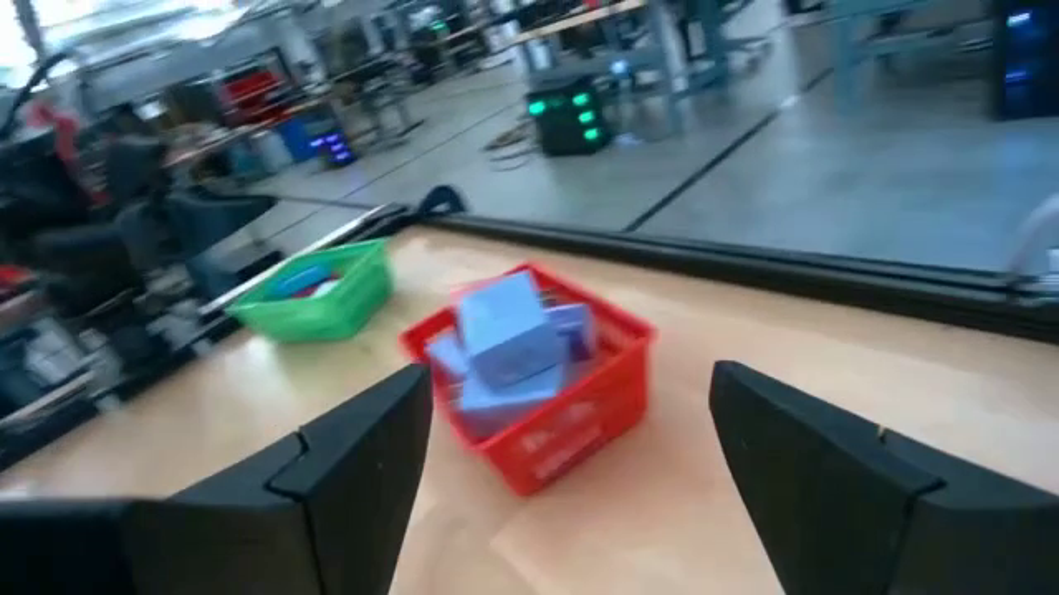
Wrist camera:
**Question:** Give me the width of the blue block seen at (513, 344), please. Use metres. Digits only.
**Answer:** 0.044

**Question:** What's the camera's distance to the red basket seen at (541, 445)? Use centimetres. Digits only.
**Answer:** 26.9

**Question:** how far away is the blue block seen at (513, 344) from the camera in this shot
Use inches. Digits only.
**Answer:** 10.6

